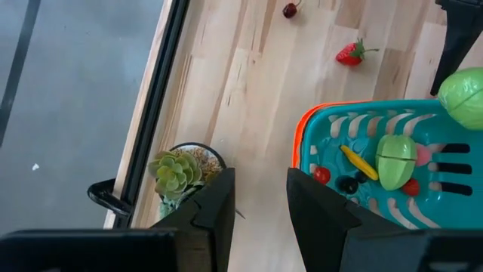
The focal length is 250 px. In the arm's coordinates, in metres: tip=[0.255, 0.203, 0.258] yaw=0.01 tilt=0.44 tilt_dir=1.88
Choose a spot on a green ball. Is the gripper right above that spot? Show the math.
Green ball: pixel (460, 97)
Going straight down, the gripper lands at: (274, 162)
Gap right in the picture ≈ 0.144 m
Gap up in the picture ≈ 0.056 m
Picture right, in the arm's axes = (cos(yaw), sin(yaw)) = (cos(0.01), sin(0.01)) = (1.000, 0.010)
Picture up, in the arm's axes = (-sin(yaw), cos(yaw)) = (-0.010, 1.000)
Move = gap right * picture right + gap up * picture up = 0.144 * (1.000, 0.010) + 0.056 * (-0.010, 1.000) = (0.143, 0.057) m
Target = tip + move = (0.255, 0.203) + (0.143, 0.057) = (0.398, 0.260) m
Distance to move = sqrt(0.143^2 + 0.057^2) = 0.154 m
Lined up (within 0.02 m)? 0.154 >= 0.02, so no
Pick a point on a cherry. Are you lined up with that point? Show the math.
Cherry: pixel (289, 11)
Going straight down, the gripper lands at: (274, 162)
Gap right in the picture ≈ 0.025 m
Gap up in the picture ≈ 0.231 m
Picture right, in the arm's axes = (cos(yaw), sin(yaw)) = (cos(0.01), sin(0.01)) = (1.000, 0.010)
Picture up, in the arm's axes = (-sin(yaw), cos(yaw)) = (-0.010, 1.000)
Move = gap right * picture right + gap up * picture up = 0.025 * (1.000, 0.010) + 0.231 * (-0.010, 1.000) = (0.023, 0.231) m
Target = tip + move = (0.255, 0.203) + (0.023, 0.231) = (0.278, 0.434) m
Distance to move = sqrt(0.023^2 + 0.231^2) = 0.232 m
Lined up (within 0.02 m)? 0.232 >= 0.02, so no
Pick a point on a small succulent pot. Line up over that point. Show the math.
Small succulent pot: pixel (183, 168)
Going straight down, the gripper lands at: (274, 162)
Gap right in the picture ≈ -0.116 m
Gap up in the picture ≈ -0.006 m
Picture right, in the arm's axes = (cos(yaw), sin(yaw)) = (cos(0.01), sin(0.01)) = (1.000, 0.010)
Picture up, in the arm's axes = (-sin(yaw), cos(yaw)) = (-0.010, 1.000)
Move = gap right * picture right + gap up * picture up = -0.116 * (1.000, 0.010) + (-0.006) * (-0.010, 1.000) = (-0.116, -0.007) m
Target = tip + move = (0.255, 0.203) + (-0.116, -0.007) = (0.139, 0.196) m
Distance to move = sqrt((-0.116)^2 + (-0.007)^2) = 0.116 m
Already lined up (within 0.02 m)? 0.116 >= 0.02, so no
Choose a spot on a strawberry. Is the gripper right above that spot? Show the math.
Strawberry: pixel (349, 57)
Going straight down, the gripper lands at: (274, 162)
Gap right in the picture ≈ 0.110 m
Gap up in the picture ≈ 0.153 m
Picture right, in the arm's axes = (cos(yaw), sin(yaw)) = (cos(0.01), sin(0.01)) = (1.000, 0.010)
Picture up, in the arm's axes = (-sin(yaw), cos(yaw)) = (-0.010, 1.000)
Move = gap right * picture right + gap up * picture up = 0.110 * (1.000, 0.010) + 0.153 * (-0.010, 1.000) = (0.108, 0.154) m
Target = tip + move = (0.255, 0.203) + (0.108, 0.154) = (0.363, 0.357) m
Distance to move = sqrt(0.108^2 + 0.154^2) = 0.188 m
Lined up (within 0.02 m)? 0.188 >= 0.02, so no
